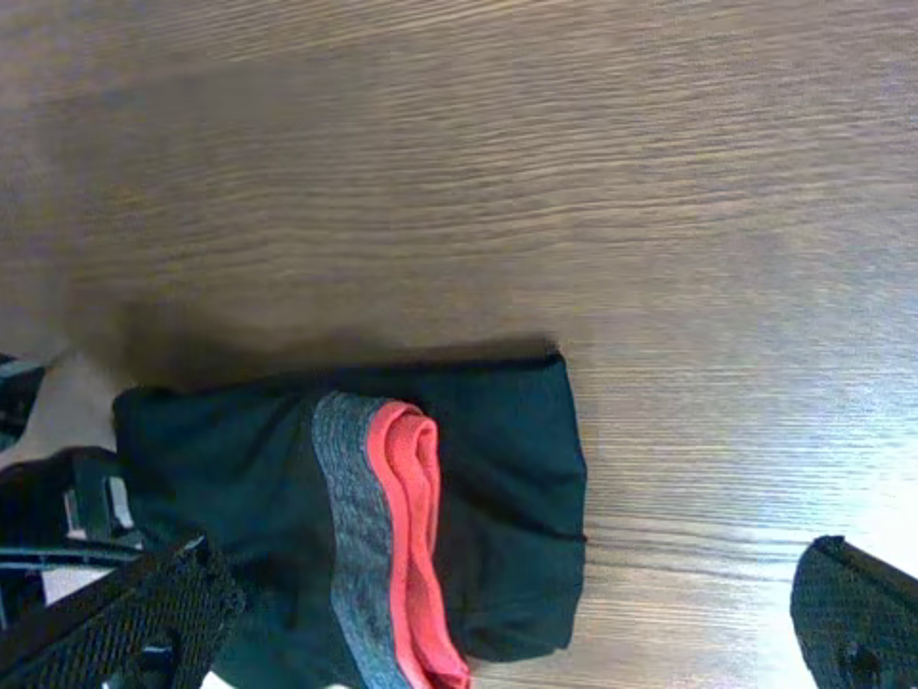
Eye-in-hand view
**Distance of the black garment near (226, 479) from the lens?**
approximately 0.318 m

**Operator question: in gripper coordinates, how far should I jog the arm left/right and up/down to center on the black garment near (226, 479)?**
0.146 m left, 0.125 m down

